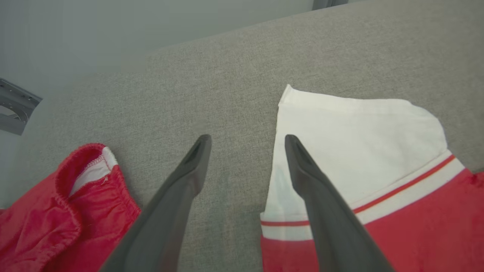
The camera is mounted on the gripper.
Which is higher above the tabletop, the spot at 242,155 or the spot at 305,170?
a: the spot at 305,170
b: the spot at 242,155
a
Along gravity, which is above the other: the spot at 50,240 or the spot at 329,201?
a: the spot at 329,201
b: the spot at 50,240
a
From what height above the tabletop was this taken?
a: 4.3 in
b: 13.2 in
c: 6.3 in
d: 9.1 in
c
